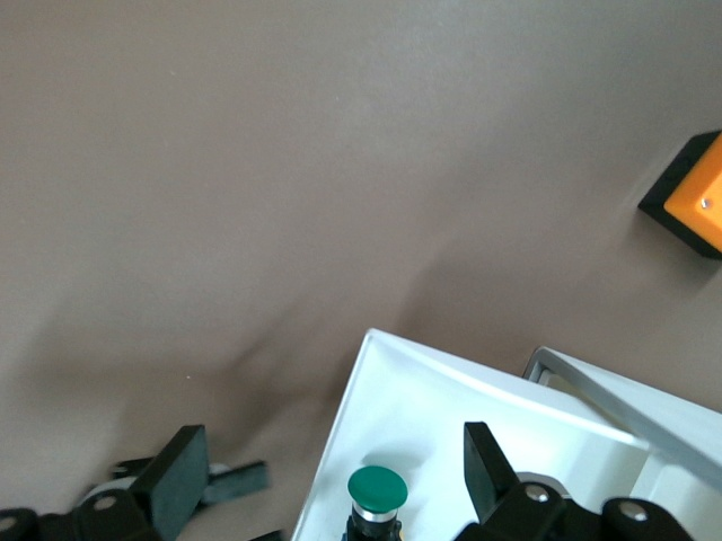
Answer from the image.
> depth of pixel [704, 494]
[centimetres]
about 20.9 cm
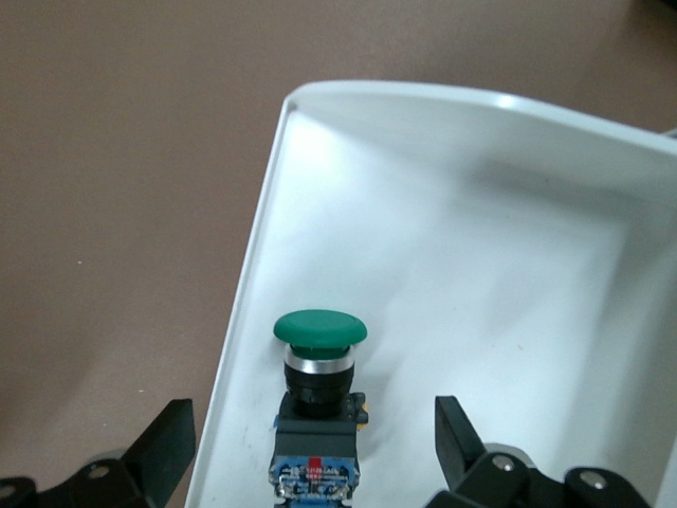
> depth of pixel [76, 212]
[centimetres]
about 26.5 cm
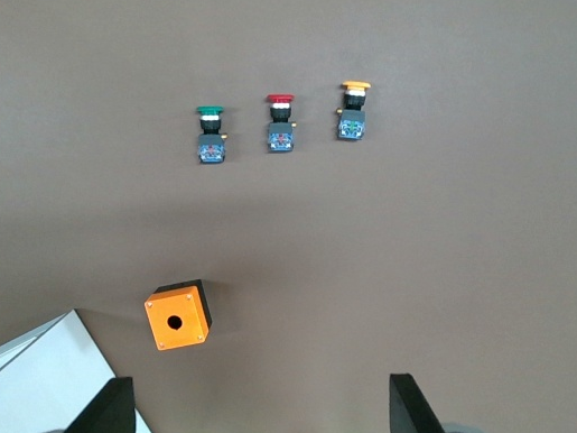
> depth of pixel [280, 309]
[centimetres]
about 68.1 cm
